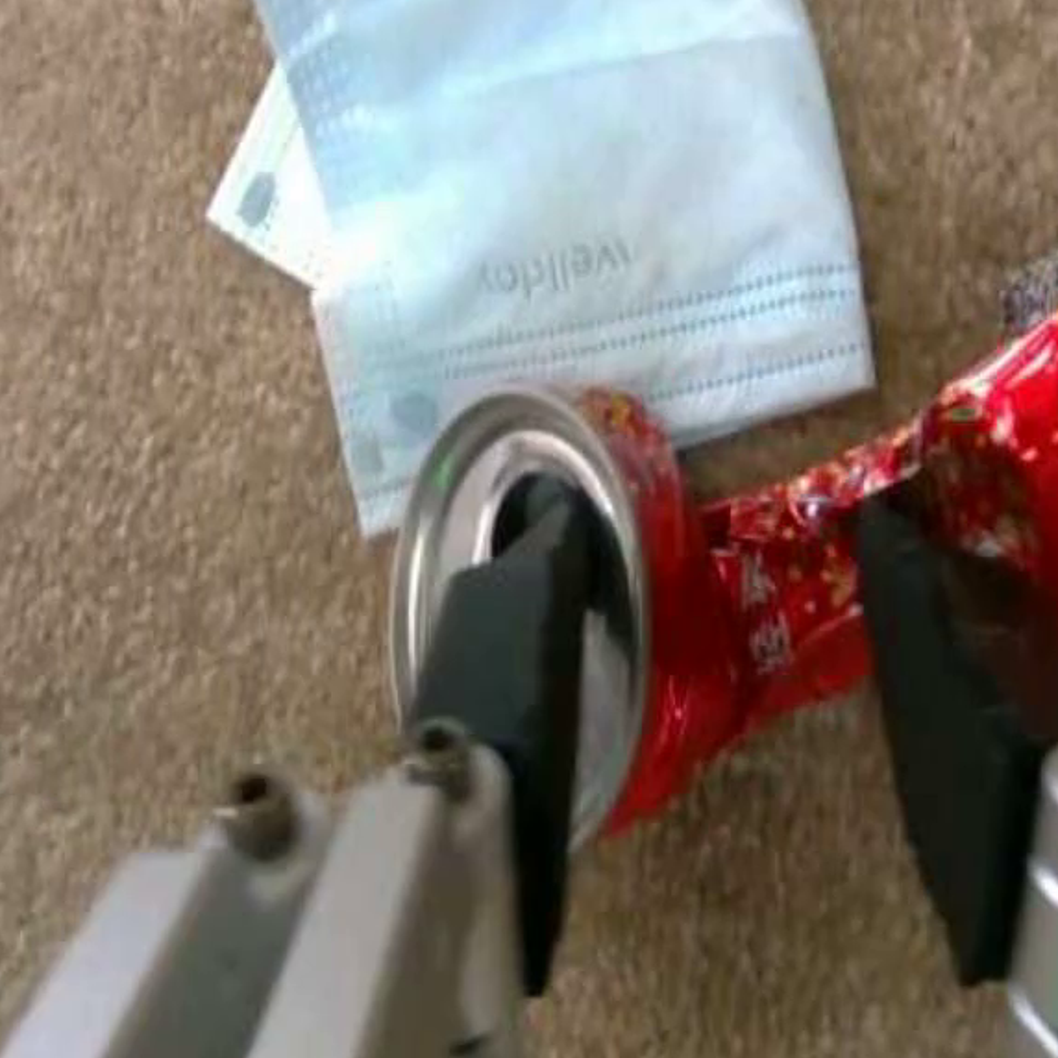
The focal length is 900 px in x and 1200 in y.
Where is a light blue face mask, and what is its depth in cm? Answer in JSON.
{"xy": [565, 115], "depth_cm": 14.7}
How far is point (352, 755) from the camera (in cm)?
16.1
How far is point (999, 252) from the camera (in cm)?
14.4
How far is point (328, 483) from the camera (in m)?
0.17
